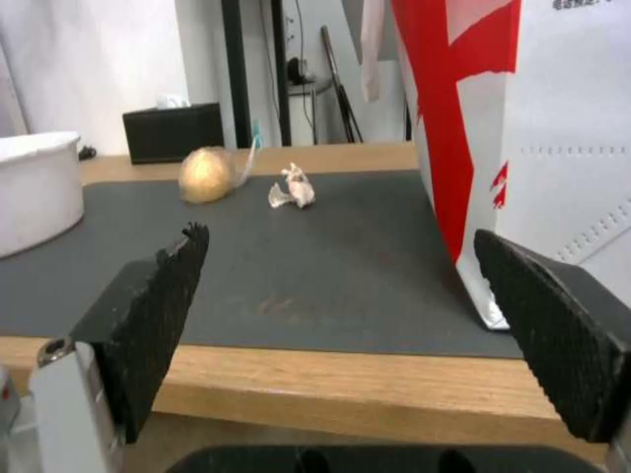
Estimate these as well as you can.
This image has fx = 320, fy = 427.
Work out whether pixel 175,140 or pixel 231,169 is the more distant one. pixel 175,140
Work out whether pixel 502,55 or pixel 484,293 is the more distant one. pixel 484,293
Work out whether pixel 573,277 or pixel 278,193 is the more distant one. pixel 278,193
Estimate depth: pixel 585,151. around 19.4 cm
In three-dimensional space, how far apart are pixel 484,293 and pixel 278,193? around 31.3 cm
Estimate the distance that separates pixel 573,277 and pixel 175,140. around 81.8 cm
